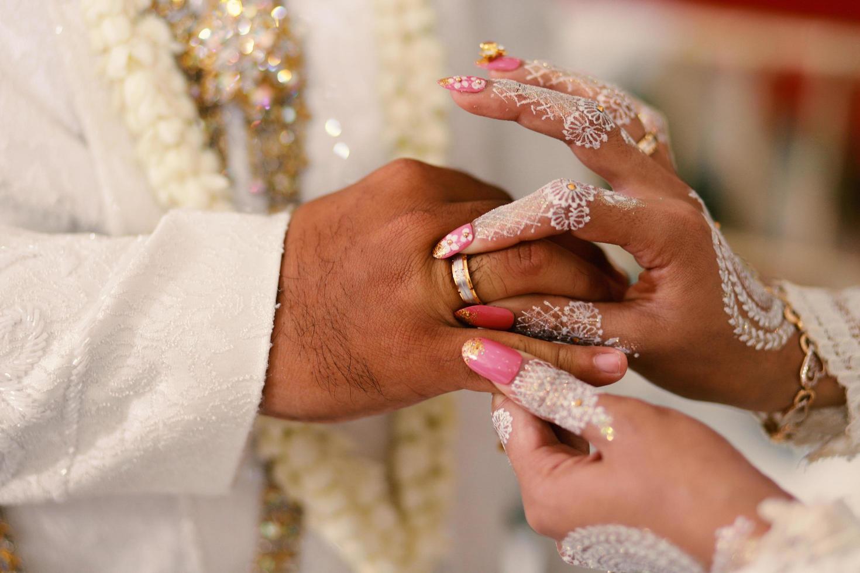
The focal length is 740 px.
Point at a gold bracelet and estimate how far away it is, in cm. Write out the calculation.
Pixel: (806, 390)
Opposite edges: (785, 439), (802, 321)
Apparent size = √((802 - 785)² + (439 - 321)²) = 119 px
Actual size ≈ 4.3 cm
Distance = focal length · actual size / apparent size = 740 · 4.3 / 119 = 26.7 cm
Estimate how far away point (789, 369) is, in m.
0.26
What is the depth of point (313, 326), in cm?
22.7
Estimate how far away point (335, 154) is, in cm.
28.7
